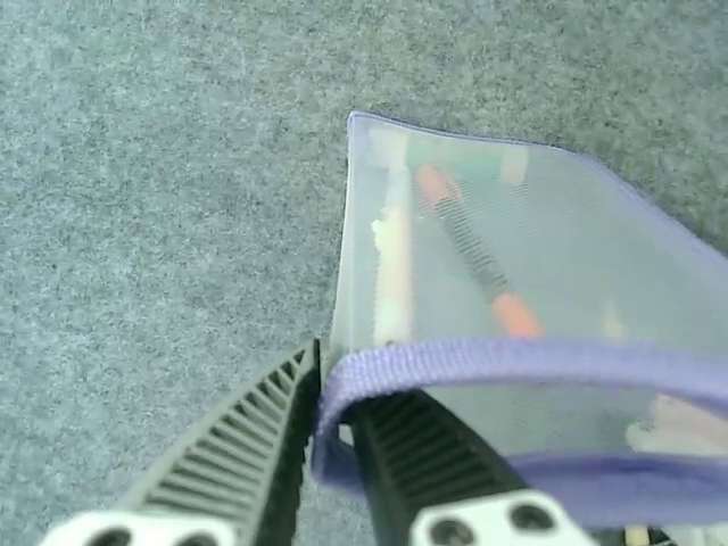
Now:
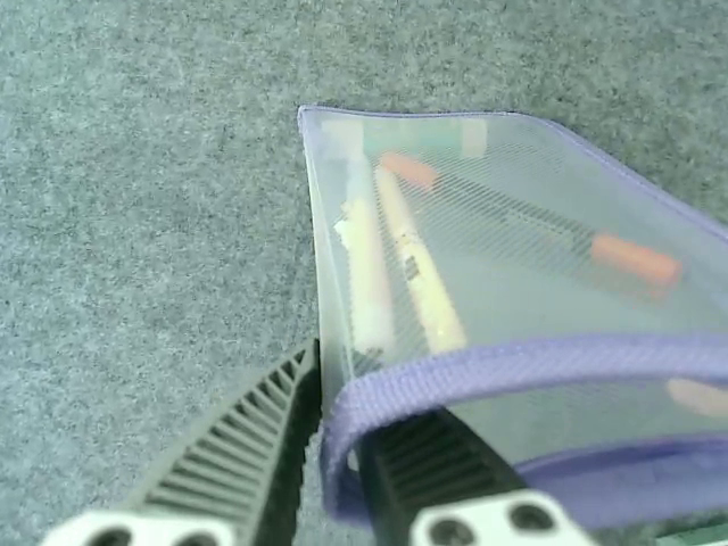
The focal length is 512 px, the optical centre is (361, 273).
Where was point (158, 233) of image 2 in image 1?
[206, 214]
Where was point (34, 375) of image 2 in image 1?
[73, 339]
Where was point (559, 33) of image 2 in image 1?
[611, 60]
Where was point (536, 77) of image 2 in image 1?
[585, 101]
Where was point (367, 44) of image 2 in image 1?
[426, 53]
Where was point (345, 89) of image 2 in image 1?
[400, 94]
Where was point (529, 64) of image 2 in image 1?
[580, 87]
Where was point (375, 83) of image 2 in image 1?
[430, 91]
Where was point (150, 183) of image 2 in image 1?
[204, 166]
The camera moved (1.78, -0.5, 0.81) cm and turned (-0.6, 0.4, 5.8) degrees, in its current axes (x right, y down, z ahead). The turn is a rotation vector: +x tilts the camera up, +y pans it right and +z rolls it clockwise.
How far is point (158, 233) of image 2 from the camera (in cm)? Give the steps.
Match in image 1: (206, 214)
Lens distortion: small
Corrected for the turn = (206, 214) rotated by (0.6, -0.4, -5.8) degrees = (196, 225)
Parallax in x = 196 - 158 = 38 px
Pixels from centre = 196 - 361 = -165 px
Depth = (focal length * move right - pixels from centre * move ahead) / parallax = (512 * 1.78 - (-165) * 0.81) / 38 = (911.36 - (-133.65)) / 38 = 1045.01 / 38 = 27.5 cm
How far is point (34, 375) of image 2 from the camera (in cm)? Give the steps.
Match in image 1: (73, 339)
Lens distortion: small
Corrected for the turn = (73, 339) rotated by (0.6, -0.4, -5.8) degrees = (77, 363)
Parallax in x = 77 - 34 = 43 px
Pixels from centre = 77 - 361 = -284 px
Depth = (focal length * move right - pixels from centre * move ahead) / parallax = (512 * 1.78 - (-284) * 0.81) / 43 = (911.36 - (-230.04)) / 43 = 1141.4 / 43 = 26.5 cm
